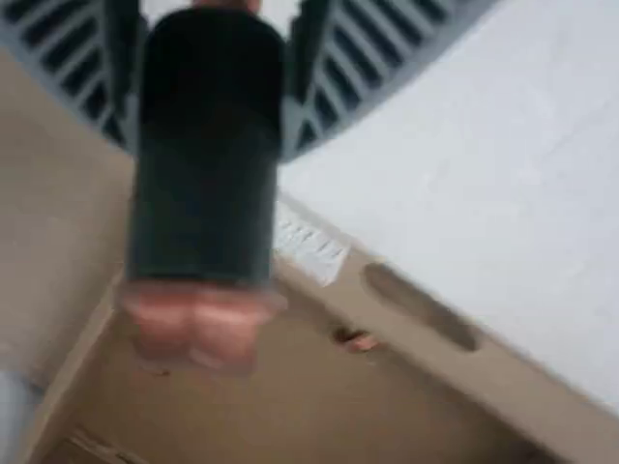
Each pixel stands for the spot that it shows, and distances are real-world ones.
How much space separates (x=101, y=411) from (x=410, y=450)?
179 millimetres

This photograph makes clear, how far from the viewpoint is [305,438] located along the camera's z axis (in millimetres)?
251

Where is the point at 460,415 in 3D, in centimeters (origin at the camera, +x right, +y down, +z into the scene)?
(8.4, 11.0, 26.3)

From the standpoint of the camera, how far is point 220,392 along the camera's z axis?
25.8 centimetres

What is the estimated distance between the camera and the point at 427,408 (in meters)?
0.263

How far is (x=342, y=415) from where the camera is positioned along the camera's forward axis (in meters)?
0.258

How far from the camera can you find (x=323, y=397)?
0.262m

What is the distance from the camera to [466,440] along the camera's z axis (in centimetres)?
25.6

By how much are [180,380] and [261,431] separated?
0.057 metres

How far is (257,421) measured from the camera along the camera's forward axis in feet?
0.832

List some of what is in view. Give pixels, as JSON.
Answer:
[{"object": "sleeved bolt", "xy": [198, 193]}, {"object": "cardboard box", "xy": [503, 388]}]

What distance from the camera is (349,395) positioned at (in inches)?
10.36

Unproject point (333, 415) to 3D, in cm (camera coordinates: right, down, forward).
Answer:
(0.7, 10.8, 25.8)

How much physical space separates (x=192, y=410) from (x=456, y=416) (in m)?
0.156

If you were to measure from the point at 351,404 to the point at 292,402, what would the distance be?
0.115 ft
